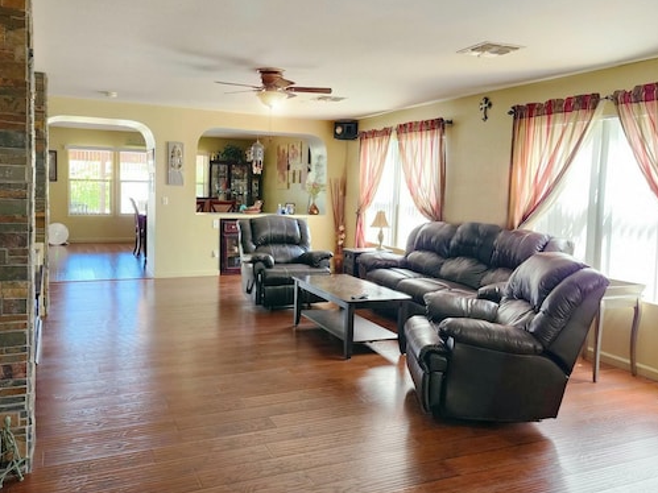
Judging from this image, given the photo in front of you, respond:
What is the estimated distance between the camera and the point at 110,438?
293cm

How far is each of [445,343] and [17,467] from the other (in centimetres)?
241

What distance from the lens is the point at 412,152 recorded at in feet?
23.5

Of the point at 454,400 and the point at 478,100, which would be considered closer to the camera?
the point at 454,400

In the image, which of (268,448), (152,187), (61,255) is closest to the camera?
(268,448)

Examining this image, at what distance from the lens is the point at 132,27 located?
371 centimetres

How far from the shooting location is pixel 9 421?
8.27ft

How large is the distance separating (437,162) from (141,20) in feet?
13.6

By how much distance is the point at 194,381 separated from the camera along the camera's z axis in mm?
3805

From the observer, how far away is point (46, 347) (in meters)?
4.44

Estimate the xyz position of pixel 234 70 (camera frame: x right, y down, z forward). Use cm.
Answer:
(-95, -176, 506)

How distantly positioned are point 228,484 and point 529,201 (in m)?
4.15

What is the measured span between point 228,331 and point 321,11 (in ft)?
10.3

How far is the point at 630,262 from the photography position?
15.0ft

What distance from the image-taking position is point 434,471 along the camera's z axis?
2.76 m

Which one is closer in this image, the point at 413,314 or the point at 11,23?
the point at 11,23

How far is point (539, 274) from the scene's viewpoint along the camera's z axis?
11.8ft

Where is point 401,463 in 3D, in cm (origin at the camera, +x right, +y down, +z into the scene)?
(38, 115, 281)

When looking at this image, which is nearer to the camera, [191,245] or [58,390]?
[58,390]

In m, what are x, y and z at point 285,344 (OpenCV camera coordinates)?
(-0.40, 0.90, 4.77)

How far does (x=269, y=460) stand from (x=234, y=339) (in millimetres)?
2183

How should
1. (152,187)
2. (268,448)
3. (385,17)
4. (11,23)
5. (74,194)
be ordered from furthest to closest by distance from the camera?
(74,194) → (152,187) → (385,17) → (268,448) → (11,23)

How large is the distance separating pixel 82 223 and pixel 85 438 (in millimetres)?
9664
